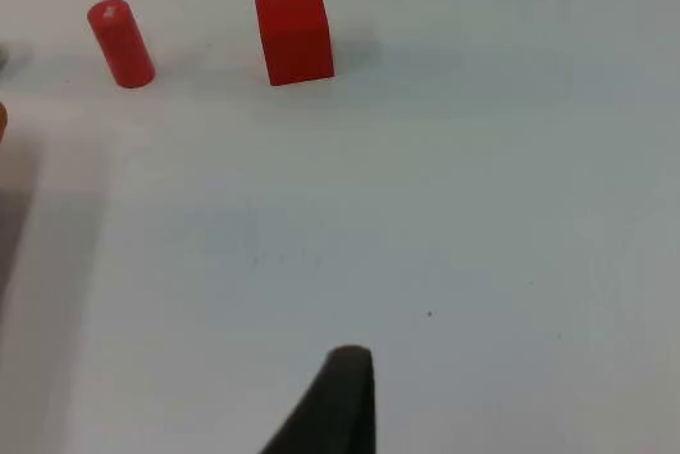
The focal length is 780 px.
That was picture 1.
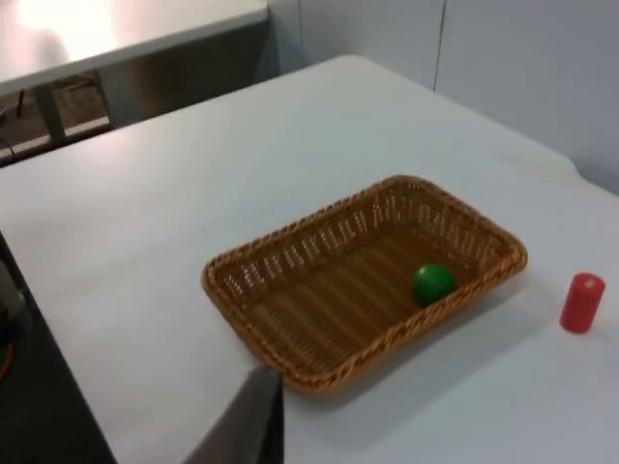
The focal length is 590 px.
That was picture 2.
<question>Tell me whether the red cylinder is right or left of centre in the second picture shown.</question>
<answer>right</answer>
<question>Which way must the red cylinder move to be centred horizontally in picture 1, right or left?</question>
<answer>right</answer>
